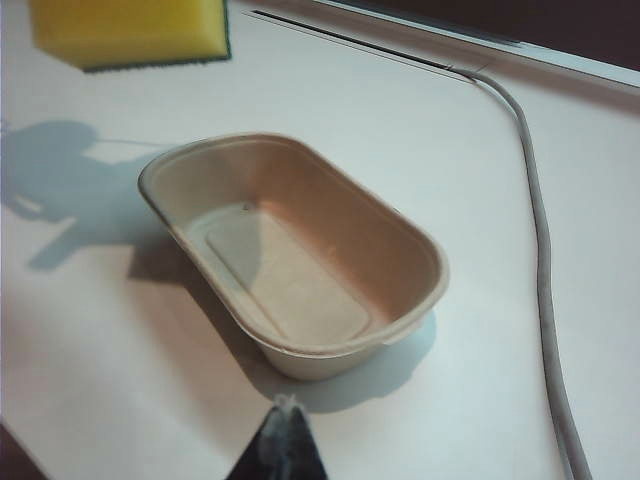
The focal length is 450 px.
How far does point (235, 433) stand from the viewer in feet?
0.67

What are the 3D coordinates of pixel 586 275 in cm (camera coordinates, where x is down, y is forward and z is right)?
(2.4, 30.2, 17.2)

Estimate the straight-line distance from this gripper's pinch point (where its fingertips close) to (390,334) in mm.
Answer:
107

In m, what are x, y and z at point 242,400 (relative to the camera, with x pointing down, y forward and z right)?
(0.077, 0.216, -0.039)

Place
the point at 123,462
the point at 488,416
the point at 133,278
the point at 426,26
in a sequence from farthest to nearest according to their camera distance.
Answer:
the point at 426,26 > the point at 133,278 > the point at 488,416 > the point at 123,462

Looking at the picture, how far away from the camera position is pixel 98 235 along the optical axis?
0.30 metres

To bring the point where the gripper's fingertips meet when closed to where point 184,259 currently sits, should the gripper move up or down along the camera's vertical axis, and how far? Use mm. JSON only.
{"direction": "up", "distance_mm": 24}

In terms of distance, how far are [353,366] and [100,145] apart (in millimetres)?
291

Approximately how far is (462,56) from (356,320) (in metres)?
0.51

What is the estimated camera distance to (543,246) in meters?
0.32

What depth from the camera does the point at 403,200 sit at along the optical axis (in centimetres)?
35.3

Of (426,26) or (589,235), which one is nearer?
(589,235)

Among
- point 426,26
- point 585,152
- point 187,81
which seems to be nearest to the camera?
point 585,152

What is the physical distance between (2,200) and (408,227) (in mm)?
281

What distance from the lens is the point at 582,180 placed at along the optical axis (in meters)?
0.40

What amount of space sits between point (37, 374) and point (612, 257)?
0.35 meters

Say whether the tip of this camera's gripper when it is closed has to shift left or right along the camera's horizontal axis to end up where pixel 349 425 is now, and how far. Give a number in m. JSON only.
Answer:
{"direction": "right", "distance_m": 0.020}

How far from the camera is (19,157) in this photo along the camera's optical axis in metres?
0.36

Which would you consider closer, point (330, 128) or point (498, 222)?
point (498, 222)

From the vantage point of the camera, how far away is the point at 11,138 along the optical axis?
0.38 m

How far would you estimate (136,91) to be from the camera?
472 millimetres

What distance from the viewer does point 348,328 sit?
9.83 inches

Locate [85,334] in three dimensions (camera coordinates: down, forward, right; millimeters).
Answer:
(50, 238, -125)

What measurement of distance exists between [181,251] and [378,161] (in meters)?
0.19

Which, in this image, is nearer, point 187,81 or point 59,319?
point 59,319

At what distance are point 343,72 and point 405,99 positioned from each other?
0.10m

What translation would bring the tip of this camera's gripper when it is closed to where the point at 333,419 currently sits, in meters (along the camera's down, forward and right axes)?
(0.047, 0.116, 0.013)
